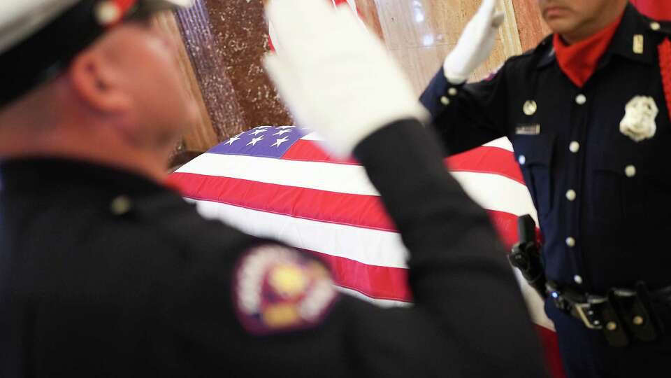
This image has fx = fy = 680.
Prompt: From where this photo was taken, how far away is the silver badge near x=639, y=118? Use cm. Format: JSON
Response: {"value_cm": 117.9}

Prompt: Between pixel x=550, y=130 and the silver badge near x=639, y=118, how far is it? Use cm. Format: JSON
Response: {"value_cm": 16.1}

Prompt: Camera-to-pixel x=68, y=297 range? Use cm. Format: JSON
Response: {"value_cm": 78.3}

Prompt: Pixel x=550, y=130 vs pixel x=126, y=204: is the first one farther from the camera? Format: JSON
Response: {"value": true}

Prompt: Tell me the distance from the camera to pixel x=186, y=320. Use cm. Format: JSON
Response: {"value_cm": 78.1}

Prompt: How far is pixel x=126, y=204 to pixel x=186, y=320? Use cm. Format: JSON
Response: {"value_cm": 15.8}

